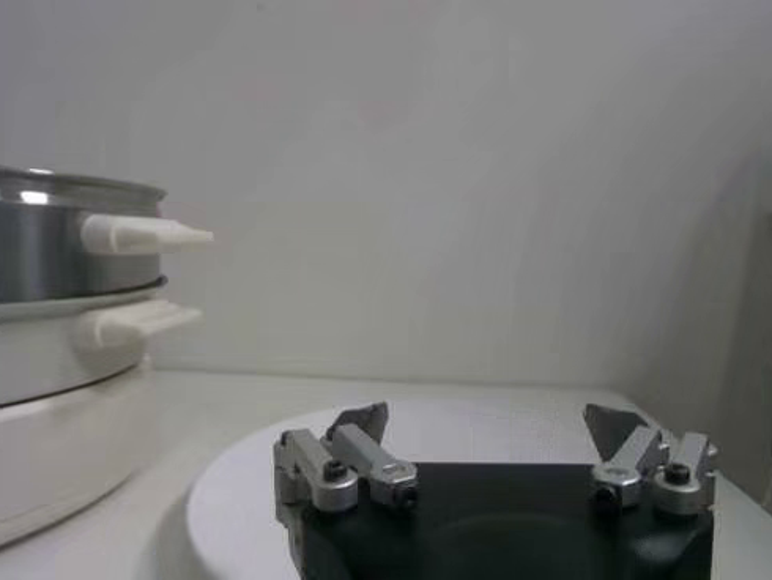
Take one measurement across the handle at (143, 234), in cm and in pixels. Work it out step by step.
True span ≈ 8.9 cm
Edges: (81, 234), (211, 234)
Span in pixels = 211 − 81 = 130 px
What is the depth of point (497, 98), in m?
0.678
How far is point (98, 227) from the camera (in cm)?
30.7
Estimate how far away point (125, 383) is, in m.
0.360
